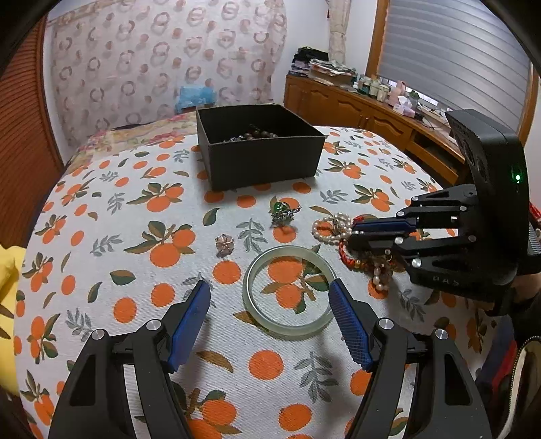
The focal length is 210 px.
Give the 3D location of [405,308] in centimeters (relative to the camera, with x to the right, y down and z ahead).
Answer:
(11.7, 6.8, 14.3)

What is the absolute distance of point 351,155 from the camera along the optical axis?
0.31 m

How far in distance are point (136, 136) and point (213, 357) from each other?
129.6 centimetres

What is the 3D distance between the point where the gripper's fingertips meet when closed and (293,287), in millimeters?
28

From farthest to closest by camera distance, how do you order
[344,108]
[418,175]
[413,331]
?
[344,108] > [418,175] > [413,331]

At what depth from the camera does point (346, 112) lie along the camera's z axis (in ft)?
4.52

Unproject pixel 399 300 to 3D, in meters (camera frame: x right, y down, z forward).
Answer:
(0.112, 0.061, 0.148)

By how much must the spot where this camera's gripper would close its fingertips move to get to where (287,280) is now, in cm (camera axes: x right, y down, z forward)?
(1.3, 0.3, 2.4)

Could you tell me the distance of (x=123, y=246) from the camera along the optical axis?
15.4 centimetres

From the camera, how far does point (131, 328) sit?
11.1 cm

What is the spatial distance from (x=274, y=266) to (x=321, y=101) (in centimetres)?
189.4

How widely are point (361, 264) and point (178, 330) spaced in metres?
0.15

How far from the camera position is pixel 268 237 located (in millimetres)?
180

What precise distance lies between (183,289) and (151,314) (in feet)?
0.10

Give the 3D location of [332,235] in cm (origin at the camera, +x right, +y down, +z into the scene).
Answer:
(5.9, 0.5, 18.9)

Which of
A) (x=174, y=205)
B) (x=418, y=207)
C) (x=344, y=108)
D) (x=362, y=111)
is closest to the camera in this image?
(x=418, y=207)

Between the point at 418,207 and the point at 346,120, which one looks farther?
the point at 346,120

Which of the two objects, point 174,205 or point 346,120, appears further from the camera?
point 346,120

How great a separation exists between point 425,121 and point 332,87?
81.4cm

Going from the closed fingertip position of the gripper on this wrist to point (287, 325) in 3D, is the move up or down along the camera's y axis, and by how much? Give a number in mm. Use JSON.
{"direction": "down", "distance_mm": 30}

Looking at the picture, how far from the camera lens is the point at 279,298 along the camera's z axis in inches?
5.67

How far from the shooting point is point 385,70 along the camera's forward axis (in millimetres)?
1266

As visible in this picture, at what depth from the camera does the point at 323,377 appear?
0.10 meters

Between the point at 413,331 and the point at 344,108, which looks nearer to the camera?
the point at 413,331

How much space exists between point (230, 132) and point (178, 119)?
112.9 cm

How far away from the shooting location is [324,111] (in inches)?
62.68

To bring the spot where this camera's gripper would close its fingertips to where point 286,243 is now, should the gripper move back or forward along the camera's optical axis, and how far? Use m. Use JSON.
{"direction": "forward", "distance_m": 0.047}
